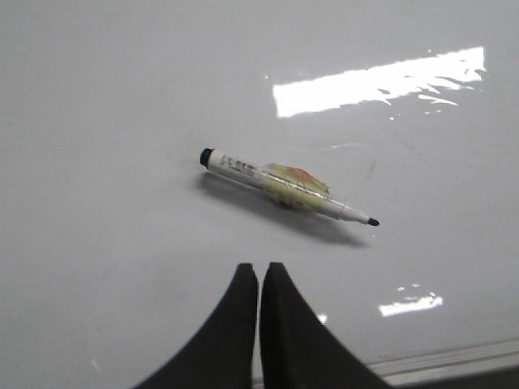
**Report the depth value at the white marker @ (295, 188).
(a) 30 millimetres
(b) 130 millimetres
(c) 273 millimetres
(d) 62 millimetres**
(c)

